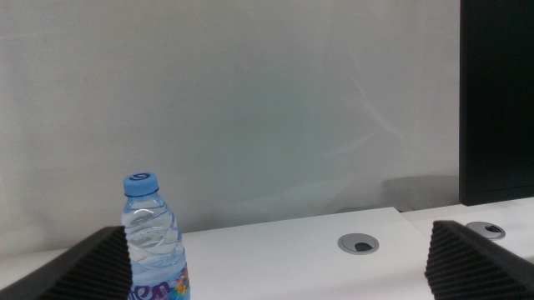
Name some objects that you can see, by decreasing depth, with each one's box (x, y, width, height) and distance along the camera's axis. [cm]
1. black monitor: [459, 0, 75, 206], 40.3 cm
2. clear plastic water bottle: [122, 172, 68, 128], 34.8 cm

